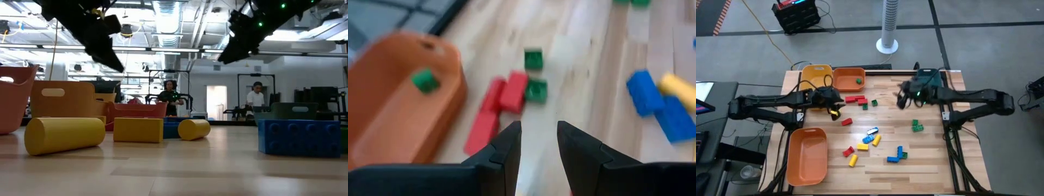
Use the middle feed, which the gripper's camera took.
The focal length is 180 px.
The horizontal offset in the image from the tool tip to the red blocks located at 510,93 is 0.030 meters to the left.
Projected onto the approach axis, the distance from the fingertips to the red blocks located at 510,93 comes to 0.154 meters.
